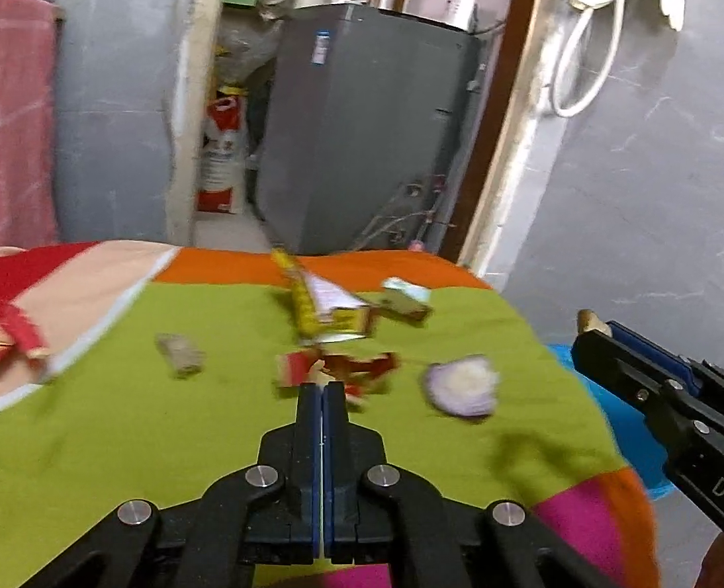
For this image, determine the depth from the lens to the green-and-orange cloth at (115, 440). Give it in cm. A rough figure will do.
16
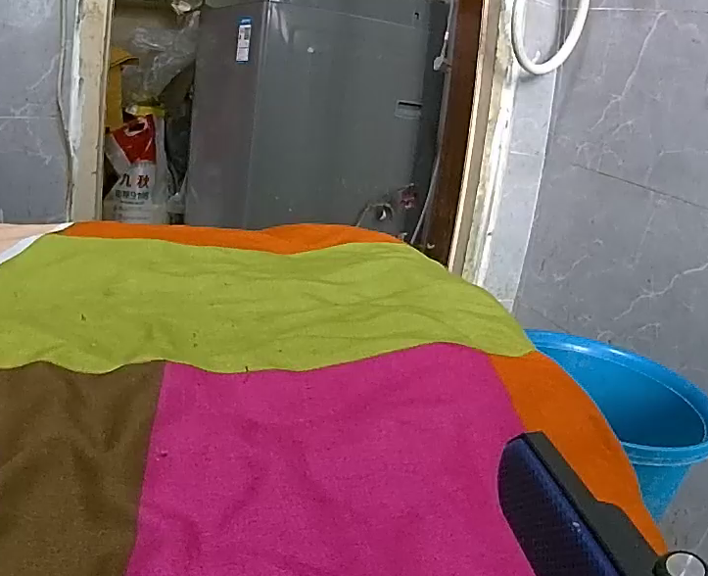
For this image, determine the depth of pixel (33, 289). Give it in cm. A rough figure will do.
35
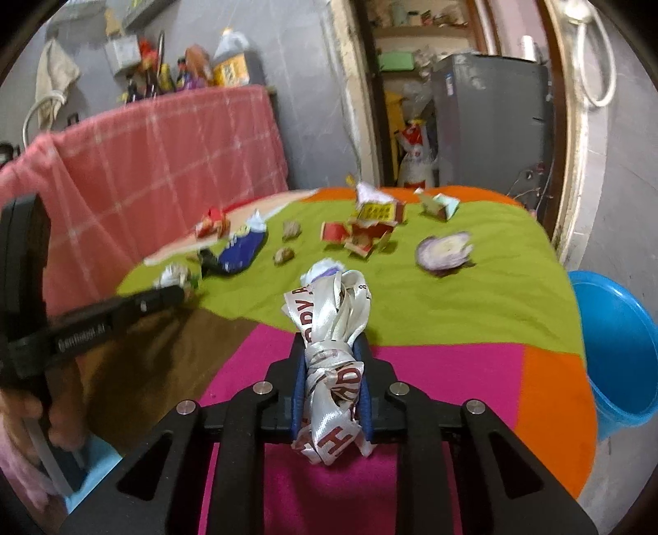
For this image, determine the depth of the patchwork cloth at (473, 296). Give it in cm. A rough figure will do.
15
